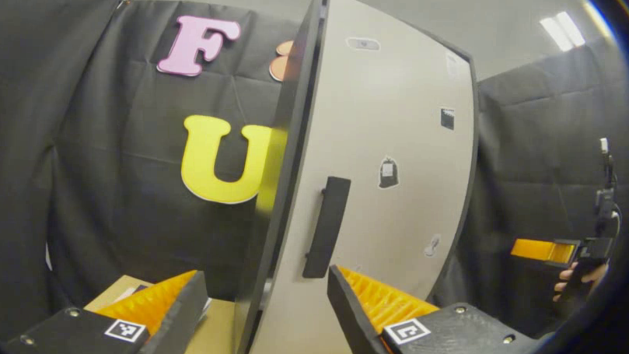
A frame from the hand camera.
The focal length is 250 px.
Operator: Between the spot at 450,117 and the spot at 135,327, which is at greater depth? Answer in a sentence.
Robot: Checking the spot at 450,117 against the spot at 135,327, the farther from the camera turns out to be the spot at 450,117.
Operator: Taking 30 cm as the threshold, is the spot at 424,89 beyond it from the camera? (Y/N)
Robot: Y
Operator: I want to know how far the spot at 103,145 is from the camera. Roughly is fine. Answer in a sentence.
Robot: The camera sees the spot at 103,145 at a depth of 63 cm.
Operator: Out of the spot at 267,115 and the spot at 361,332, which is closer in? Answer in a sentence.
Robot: In this photo, of the spot at 267,115 and the spot at 361,332, the one closer to the camera is the spot at 361,332.
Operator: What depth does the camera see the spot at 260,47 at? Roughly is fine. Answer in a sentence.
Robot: The camera sees the spot at 260,47 at a depth of 89 cm.
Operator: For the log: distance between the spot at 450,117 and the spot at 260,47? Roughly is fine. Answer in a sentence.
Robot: A string stretched from the spot at 450,117 to the spot at 260,47 would measure 82 cm.
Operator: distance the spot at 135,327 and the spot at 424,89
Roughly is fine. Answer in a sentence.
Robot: The direct distance between the spot at 135,327 and the spot at 424,89 works out to 52 cm.
